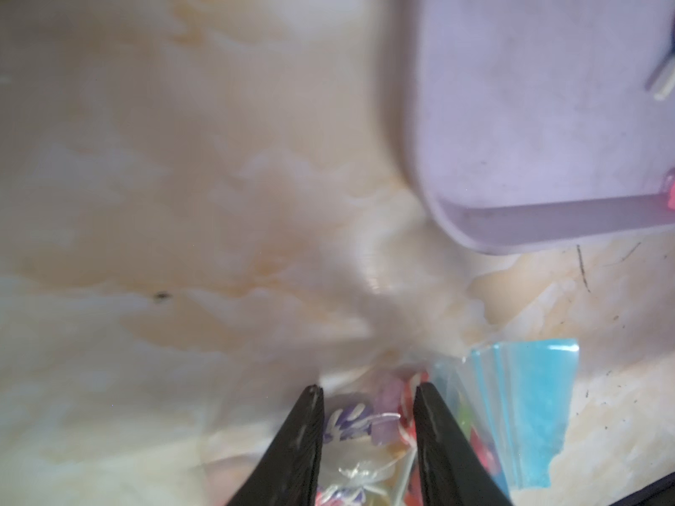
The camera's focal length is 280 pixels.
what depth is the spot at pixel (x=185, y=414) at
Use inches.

3.6 inches

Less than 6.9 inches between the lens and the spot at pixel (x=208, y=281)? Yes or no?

yes

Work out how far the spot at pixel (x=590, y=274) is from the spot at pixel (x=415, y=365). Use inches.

3.4 inches

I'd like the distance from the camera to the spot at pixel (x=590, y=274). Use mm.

114 millimeters

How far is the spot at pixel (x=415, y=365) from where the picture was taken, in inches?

4.2 inches

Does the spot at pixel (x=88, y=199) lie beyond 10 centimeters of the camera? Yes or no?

no

